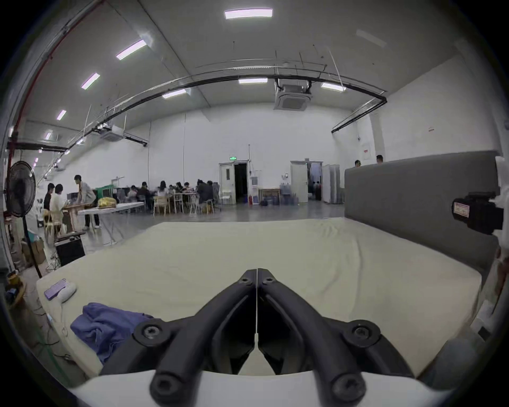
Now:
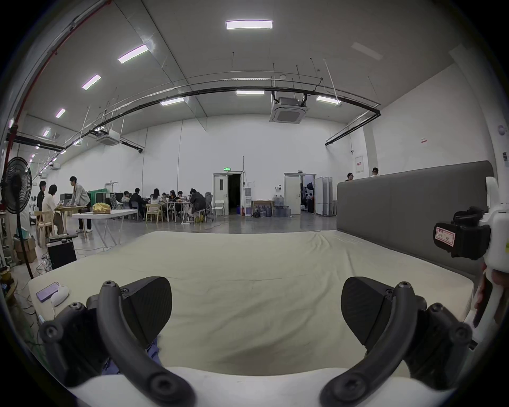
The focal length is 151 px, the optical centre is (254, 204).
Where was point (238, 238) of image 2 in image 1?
[245, 227]
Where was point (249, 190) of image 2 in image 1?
[256, 179]
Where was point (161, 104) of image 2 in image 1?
[163, 97]
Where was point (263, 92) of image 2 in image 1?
[266, 80]
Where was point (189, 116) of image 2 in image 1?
[192, 107]
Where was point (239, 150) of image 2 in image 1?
[245, 139]
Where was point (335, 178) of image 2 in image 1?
[342, 166]
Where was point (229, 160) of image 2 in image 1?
[234, 150]
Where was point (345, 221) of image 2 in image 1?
[353, 208]
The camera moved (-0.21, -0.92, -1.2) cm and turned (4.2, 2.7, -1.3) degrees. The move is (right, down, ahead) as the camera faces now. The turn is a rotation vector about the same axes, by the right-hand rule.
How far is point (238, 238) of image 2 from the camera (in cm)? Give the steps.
Match in image 1: (245, 227)
Lens distortion: small
Corrected for the turn = (245, 227) rotated by (-4.2, -2.7, 1.3) degrees = (237, 238)
Parallax in x = 237 - 238 = -1 px, too small to triangulate
Depth by eye ~ 129.0 cm
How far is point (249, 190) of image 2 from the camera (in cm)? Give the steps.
Match in image 1: (256, 179)
Lens distortion: small
Corrected for the turn = (256, 179) rotated by (-4.2, -2.7, 1.3) degrees = (249, 190)
Parallax in x = 249 - 249 = 0 px, too small to triangulate
Depth by eye ~ 712.4 cm
